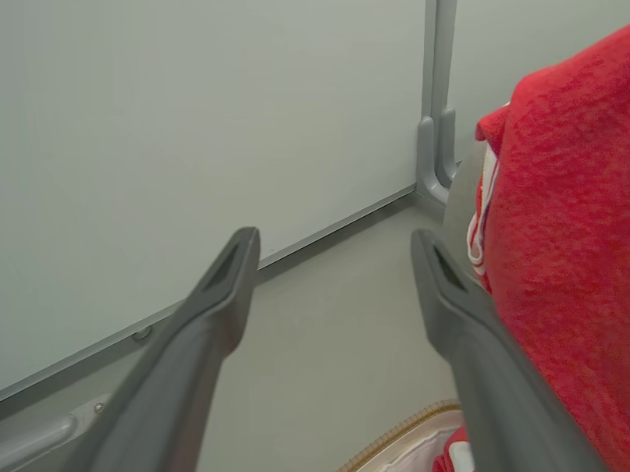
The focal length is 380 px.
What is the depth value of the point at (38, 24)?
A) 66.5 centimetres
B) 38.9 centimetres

B

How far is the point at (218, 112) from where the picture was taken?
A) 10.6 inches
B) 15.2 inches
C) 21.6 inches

C

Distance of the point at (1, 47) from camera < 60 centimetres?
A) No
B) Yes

B

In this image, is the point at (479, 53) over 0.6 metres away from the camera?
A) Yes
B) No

A

